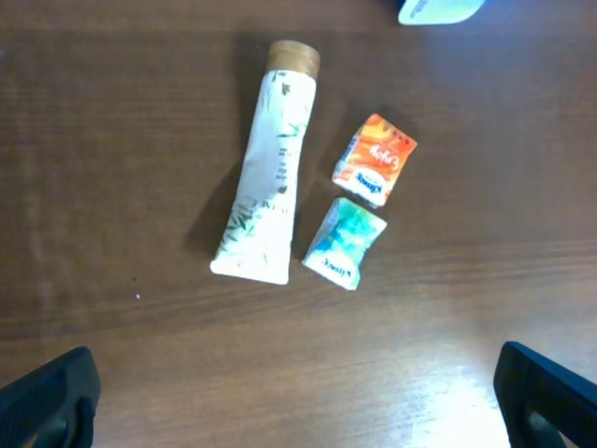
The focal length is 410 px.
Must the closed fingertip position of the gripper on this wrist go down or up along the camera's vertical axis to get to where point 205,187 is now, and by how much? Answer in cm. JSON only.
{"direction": "up", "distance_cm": 6.8}

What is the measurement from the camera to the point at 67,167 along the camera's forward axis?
35.1 cm

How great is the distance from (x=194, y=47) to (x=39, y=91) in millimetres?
141

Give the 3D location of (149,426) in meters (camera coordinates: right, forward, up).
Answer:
(-0.131, 0.354, -0.179)

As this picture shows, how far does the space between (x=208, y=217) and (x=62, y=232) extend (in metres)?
0.124

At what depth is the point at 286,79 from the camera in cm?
34.8

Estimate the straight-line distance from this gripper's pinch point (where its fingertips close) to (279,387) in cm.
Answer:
31.0

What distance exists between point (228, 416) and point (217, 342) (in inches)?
2.69

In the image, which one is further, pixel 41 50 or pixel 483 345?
pixel 483 345

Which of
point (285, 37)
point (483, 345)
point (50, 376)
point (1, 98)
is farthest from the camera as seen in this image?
point (483, 345)

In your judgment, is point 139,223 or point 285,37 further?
point 285,37

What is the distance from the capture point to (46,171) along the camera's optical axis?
13.68 inches

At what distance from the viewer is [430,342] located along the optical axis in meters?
0.415

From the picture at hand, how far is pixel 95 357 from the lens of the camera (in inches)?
13.69

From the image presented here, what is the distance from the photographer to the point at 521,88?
45.4 cm

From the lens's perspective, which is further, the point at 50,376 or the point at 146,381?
the point at 146,381

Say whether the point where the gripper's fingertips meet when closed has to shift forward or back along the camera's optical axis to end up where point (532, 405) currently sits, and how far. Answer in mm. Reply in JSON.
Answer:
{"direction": "back", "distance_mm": 17}

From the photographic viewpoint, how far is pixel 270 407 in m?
0.377

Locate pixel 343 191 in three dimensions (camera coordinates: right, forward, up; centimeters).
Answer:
(4.5, 40.3, 3.3)

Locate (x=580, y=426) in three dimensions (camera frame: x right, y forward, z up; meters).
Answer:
(0.047, 0.066, -0.034)

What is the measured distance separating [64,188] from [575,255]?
53.7 cm

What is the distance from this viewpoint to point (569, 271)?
0.455 meters

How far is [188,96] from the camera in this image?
37.6 centimetres

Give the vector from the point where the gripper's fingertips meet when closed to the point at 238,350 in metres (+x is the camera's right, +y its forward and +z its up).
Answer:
(-0.055, 0.279, -0.083)

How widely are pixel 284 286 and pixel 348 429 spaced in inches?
6.10

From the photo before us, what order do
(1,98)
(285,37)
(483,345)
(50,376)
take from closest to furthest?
(50,376)
(1,98)
(285,37)
(483,345)

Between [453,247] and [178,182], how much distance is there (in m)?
0.286
